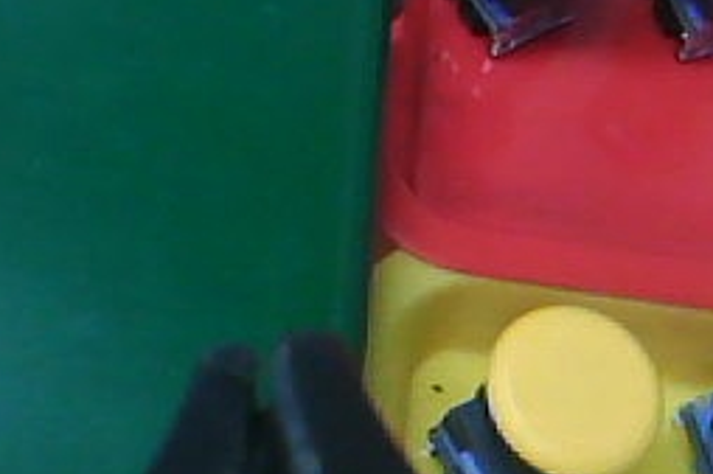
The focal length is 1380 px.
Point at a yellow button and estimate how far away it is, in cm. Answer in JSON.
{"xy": [571, 385], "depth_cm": 29.4}
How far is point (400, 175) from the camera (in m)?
0.370
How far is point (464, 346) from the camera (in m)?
0.372
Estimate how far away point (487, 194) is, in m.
0.397
